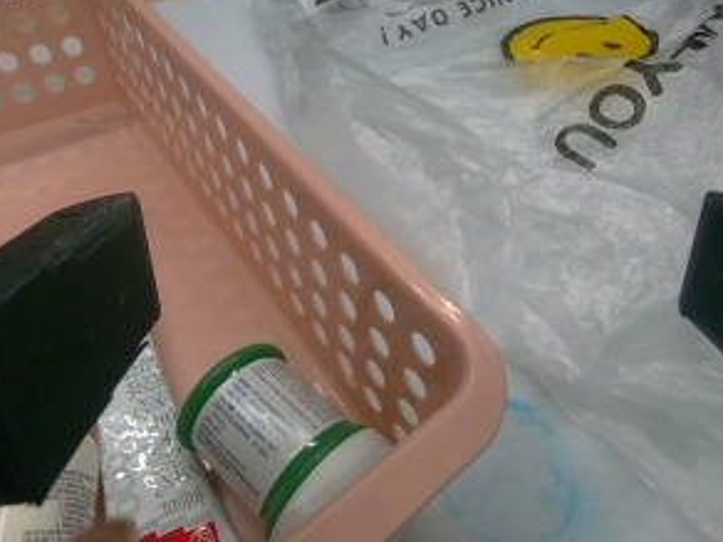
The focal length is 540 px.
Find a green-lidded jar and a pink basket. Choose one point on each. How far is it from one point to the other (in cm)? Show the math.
Green-lidded jar: pixel (276, 441), depth ≈ 14.0 cm
Pink basket: pixel (68, 110), depth ≈ 28.3 cm
Gap in the image plane ≈ 18.7 cm
Depth gap = 28.3 - 14.0 = 14.3 cm
Distance = √(gap in the image plane² + depth gap²) = √(18.7² + 14.3²) = 23.5 cm
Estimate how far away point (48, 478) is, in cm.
6.0
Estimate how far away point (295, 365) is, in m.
0.20
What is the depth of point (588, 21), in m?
0.39
